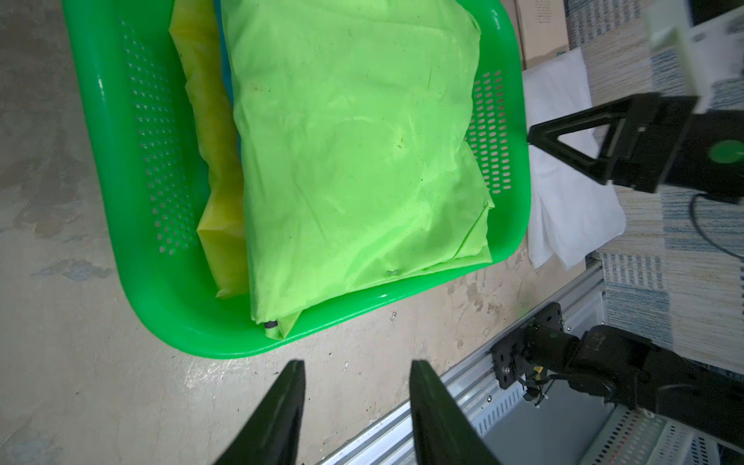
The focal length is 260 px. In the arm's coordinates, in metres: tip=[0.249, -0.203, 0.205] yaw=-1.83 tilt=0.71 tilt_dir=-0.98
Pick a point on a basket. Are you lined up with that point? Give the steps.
Basket: pixel (105, 161)
Where the gripper would land, going straight down: (300, 315)
Gap right in the picture ≈ -0.096 m
Gap up in the picture ≈ 0.082 m
Picture right, in the arm's axes = (cos(yaw), sin(yaw)) = (cos(-1.83), sin(-1.83)) = (-0.256, -0.967)
Picture up, in the arm's axes = (-sin(yaw), cos(yaw)) = (0.967, -0.256)
Move = gap right · picture right + gap up · picture up = -0.096 · (-0.256, -0.967) + 0.082 · (0.967, -0.256) = (0.104, 0.072) m
Goal = tip + move = (0.249, -0.203) + (0.104, 0.072) = (0.353, -0.131) m
Distance to move = √(0.104² + 0.072²) = 0.126 m
Lined up (within 0.02 m)? 0.126 ≥ 0.02, so no
